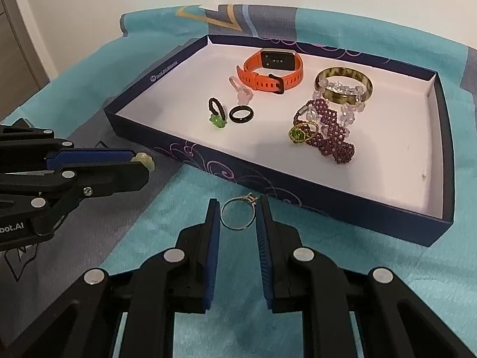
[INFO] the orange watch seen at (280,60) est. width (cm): 7.0
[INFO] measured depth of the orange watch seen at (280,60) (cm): 28.4
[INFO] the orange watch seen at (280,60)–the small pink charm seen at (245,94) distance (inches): 2.8
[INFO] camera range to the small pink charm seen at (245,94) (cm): 25.1
